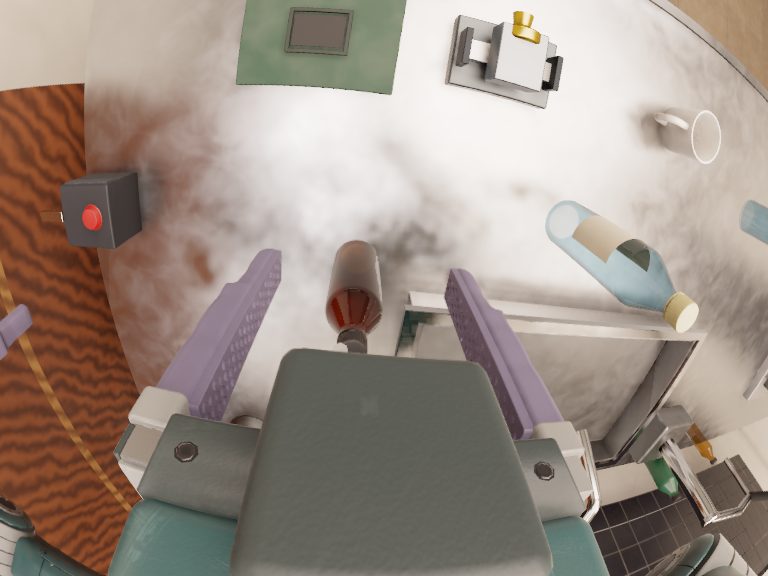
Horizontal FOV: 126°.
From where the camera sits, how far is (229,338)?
0.320 feet

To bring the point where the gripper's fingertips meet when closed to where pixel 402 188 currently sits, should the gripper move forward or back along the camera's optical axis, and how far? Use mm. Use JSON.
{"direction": "forward", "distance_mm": 264}

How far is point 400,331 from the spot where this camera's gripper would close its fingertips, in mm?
293

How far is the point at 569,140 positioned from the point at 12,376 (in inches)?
36.17

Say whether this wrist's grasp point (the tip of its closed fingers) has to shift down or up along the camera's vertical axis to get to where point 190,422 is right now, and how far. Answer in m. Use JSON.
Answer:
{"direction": "down", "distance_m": 0.032}

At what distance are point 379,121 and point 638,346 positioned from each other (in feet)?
2.12

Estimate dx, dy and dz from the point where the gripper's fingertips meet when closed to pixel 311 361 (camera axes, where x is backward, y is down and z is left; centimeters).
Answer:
(12.1, 1.7, 0.1)

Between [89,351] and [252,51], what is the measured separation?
2.156ft

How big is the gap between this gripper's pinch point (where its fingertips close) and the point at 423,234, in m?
0.31

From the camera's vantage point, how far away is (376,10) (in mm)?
313

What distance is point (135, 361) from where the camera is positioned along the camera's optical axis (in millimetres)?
555

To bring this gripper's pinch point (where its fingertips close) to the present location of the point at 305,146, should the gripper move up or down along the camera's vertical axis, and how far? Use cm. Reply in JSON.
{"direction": "up", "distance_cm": 16.8}

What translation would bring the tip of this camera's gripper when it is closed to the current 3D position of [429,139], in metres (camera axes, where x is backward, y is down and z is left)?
(-0.235, -0.176, -0.065)

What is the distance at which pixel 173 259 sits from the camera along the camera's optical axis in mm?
461

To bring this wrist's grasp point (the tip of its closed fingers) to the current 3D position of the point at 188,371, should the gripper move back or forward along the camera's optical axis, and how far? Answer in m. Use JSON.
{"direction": "back", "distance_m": 0.088}

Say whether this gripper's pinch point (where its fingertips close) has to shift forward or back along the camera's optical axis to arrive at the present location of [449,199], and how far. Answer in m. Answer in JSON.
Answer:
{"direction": "forward", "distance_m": 0.274}

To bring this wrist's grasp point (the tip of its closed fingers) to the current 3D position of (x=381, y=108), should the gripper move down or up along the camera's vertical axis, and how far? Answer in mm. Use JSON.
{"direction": "up", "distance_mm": 209}

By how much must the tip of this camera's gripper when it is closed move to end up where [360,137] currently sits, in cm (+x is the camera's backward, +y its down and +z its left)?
(-23.1, -17.6, 1.9)

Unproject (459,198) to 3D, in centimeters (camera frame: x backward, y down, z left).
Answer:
(-44.2, -11.7, -9.9)

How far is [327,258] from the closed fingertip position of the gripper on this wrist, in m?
0.32
